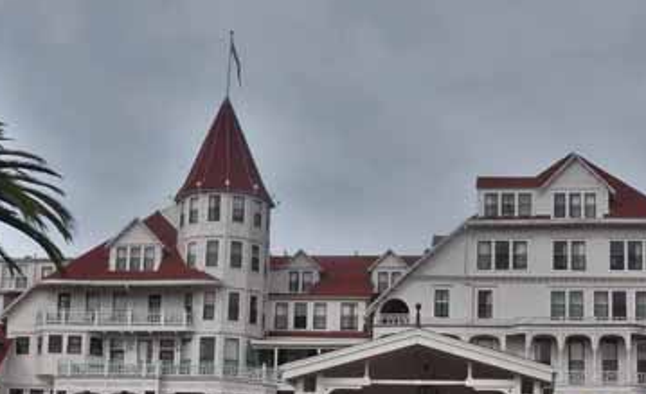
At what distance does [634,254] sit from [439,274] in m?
10.4

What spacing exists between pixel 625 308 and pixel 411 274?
38.0 ft

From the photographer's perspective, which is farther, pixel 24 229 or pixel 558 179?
pixel 558 179

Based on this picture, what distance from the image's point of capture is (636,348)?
75685 millimetres

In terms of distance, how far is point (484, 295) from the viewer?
253 ft

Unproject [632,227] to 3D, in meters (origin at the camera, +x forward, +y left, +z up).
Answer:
(75.50, -16.24, -1.60)

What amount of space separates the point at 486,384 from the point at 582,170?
38.0m

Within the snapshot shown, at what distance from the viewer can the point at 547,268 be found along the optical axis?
76428mm

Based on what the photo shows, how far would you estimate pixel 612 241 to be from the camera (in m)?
75.9

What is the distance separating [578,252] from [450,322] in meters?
7.72

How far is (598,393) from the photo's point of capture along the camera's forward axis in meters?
74.9

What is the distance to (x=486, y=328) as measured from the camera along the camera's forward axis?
76454 millimetres

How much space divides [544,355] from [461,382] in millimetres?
37891

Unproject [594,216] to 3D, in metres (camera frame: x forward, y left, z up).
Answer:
(75.65, -14.27, -1.03)

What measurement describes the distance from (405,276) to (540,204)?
8.23m

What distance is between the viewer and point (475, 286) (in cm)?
7722

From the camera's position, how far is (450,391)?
4507 cm

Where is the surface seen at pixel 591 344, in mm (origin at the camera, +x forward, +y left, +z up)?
(75883, -14194, -7798)

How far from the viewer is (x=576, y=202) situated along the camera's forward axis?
76.0 metres
